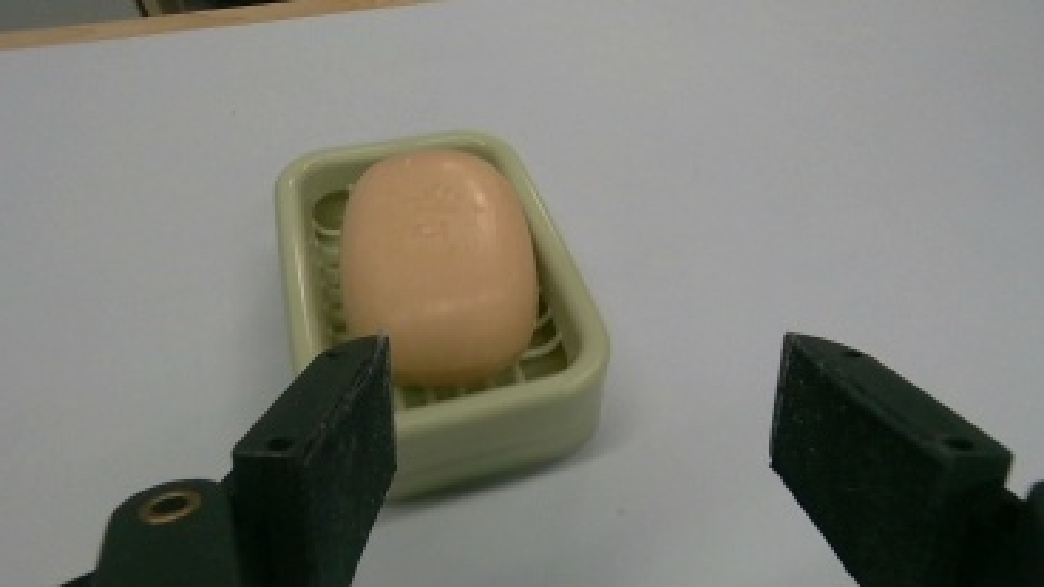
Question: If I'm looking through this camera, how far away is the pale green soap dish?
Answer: 16.1 centimeters

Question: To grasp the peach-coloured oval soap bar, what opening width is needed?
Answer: 5.5 centimeters

